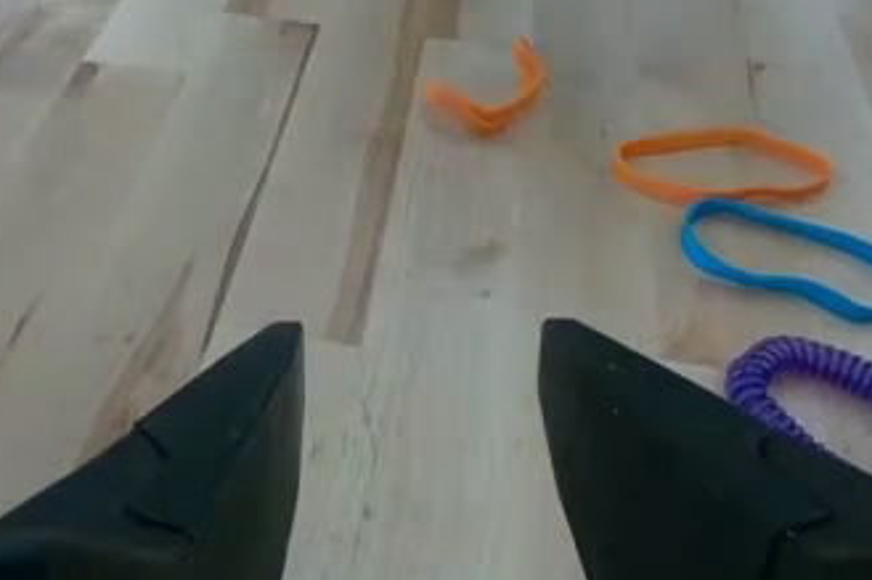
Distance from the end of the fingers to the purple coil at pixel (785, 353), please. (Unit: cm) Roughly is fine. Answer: Distance is 18 centimeters.
